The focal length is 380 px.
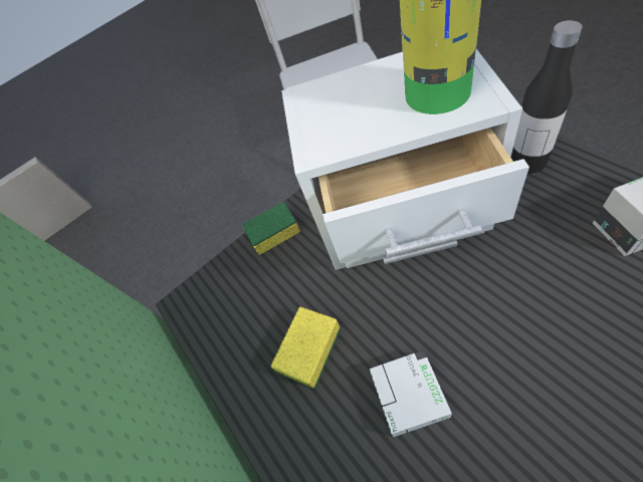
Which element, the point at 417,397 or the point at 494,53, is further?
the point at 494,53

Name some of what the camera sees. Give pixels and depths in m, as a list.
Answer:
- box [410, 394]: 0.466 m
- sponge [271, 228]: 0.657 m
- bottle [547, 99]: 0.522 m

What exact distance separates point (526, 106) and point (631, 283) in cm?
28.2

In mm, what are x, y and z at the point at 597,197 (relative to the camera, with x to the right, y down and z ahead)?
(428, -68, 585)

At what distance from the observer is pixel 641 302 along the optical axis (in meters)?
0.489

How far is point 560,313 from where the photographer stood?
505mm

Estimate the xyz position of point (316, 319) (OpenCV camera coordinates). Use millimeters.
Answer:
(-7, 114, 544)

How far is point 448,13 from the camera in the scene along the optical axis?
1.124 ft

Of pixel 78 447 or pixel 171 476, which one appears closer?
pixel 78 447

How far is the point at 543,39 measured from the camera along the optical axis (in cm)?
218.4

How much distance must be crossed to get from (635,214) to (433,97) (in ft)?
1.015

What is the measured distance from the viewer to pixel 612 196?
1.659ft

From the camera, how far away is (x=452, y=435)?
0.458 metres

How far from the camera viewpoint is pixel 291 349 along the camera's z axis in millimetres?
528

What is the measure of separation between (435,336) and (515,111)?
11.92 inches

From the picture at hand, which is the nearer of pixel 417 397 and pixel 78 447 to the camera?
pixel 78 447

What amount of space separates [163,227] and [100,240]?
38.7 cm

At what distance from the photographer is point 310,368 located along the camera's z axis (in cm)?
50.8
